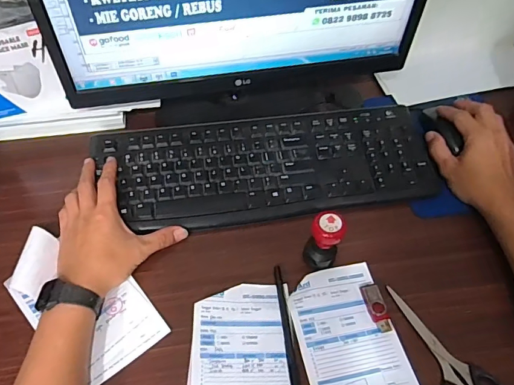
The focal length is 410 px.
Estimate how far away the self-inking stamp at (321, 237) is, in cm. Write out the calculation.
Edge pixels: (334, 211), (314, 271)
Real size: about 6.8 cm
Apparent size = sqrt((334 - 314)^2 + (271 - 211)^2) = 63 px
Depth = focal length * real size / apparent size = 410 * 6.8 / 63 = 44.3 cm
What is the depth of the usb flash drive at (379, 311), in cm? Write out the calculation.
Edge pixels: (368, 284), (385, 332)
Real size: about 5.5 cm
Apparent size = sqrt((385 - 368)^2 + (332 - 284)^2) = 51 px
Depth = focal length * real size / apparent size = 410 * 5.5 / 51 = 44.2 cm
